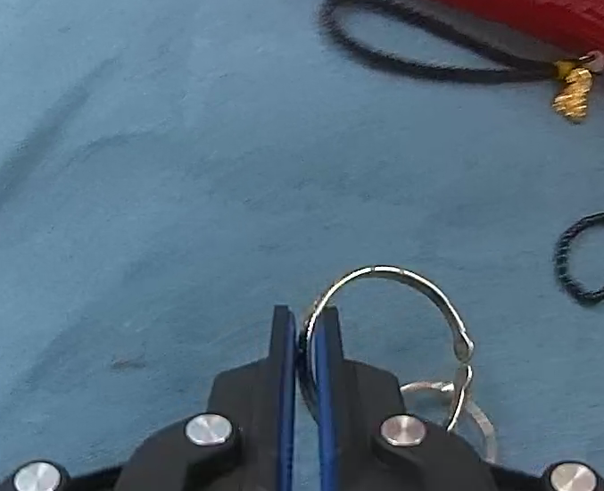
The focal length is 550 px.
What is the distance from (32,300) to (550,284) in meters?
0.171

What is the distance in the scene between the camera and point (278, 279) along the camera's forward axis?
15.7cm

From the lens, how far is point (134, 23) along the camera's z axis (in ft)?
0.550

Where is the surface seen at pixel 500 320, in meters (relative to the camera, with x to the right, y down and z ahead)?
(0.067, 0.026, 0.175)

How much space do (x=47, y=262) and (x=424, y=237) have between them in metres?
0.115

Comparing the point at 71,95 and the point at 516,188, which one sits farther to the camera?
the point at 516,188

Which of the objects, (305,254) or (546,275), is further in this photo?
(546,275)

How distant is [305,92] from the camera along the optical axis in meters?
0.179

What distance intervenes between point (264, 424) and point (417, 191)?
11.5 centimetres

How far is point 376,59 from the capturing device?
0.629 ft

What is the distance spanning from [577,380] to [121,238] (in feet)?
0.528

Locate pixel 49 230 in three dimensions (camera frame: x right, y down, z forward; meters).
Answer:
(-0.069, -0.003, 0.140)

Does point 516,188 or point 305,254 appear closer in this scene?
point 305,254

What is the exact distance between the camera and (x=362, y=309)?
0.530 ft

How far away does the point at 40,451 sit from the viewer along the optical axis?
122 mm

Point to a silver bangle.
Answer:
[394, 289]

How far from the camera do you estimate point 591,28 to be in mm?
223

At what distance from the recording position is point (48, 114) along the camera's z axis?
0.488 ft
